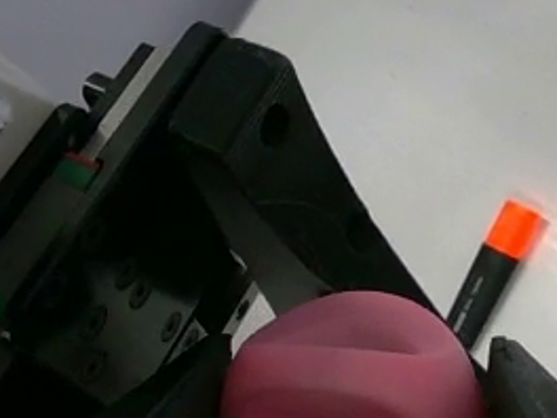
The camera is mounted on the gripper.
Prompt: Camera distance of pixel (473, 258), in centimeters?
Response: approximately 53.5 centimeters

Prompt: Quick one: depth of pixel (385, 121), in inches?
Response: approximately 24.2 inches

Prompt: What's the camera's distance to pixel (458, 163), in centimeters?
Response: approximately 56.3 centimeters

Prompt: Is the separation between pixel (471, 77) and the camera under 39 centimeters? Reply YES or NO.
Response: NO

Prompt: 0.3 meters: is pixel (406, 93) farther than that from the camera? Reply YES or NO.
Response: YES

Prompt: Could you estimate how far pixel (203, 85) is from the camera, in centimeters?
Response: approximately 13.4 centimeters

